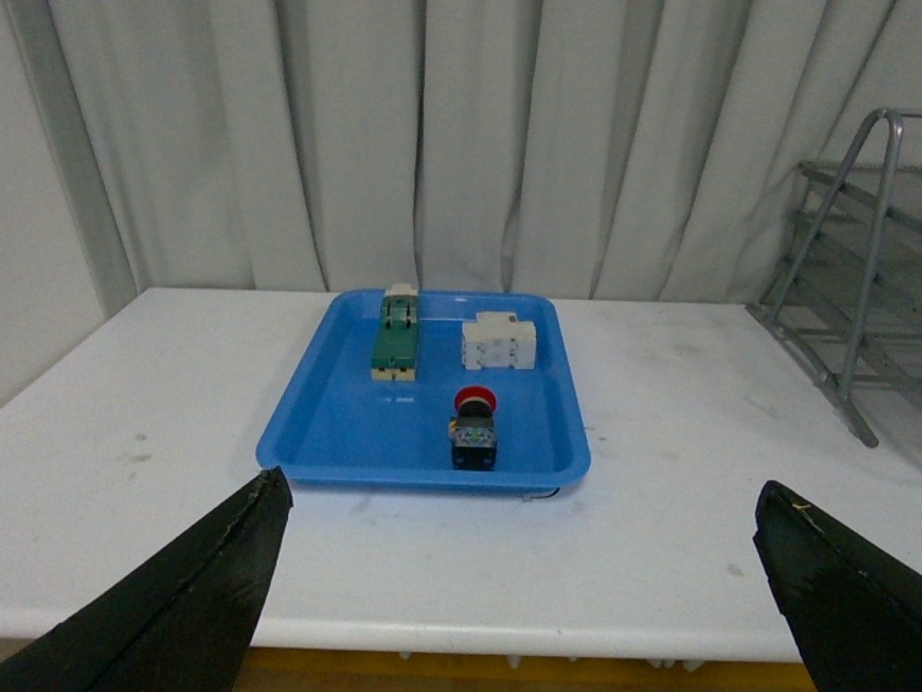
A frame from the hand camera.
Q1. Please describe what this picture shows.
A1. A blue tray with a few electrical-looking parts sits on a white table, with pale curtains behind it, a grey metal rack on the right and two dark gripper fingers at the bottom.

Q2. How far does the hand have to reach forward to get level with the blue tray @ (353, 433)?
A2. Approx. 33.3cm.

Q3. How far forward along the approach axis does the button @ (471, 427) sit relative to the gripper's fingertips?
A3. Approx. 30.1cm.

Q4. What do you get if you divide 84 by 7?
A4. Dividing 84 by 7 gives 12.

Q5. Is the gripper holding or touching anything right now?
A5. No, the gripper isn't holding or touching anything.

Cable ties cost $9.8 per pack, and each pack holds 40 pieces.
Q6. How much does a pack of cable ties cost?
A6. A pack of cable ties costs $9.8.

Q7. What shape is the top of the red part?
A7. Round

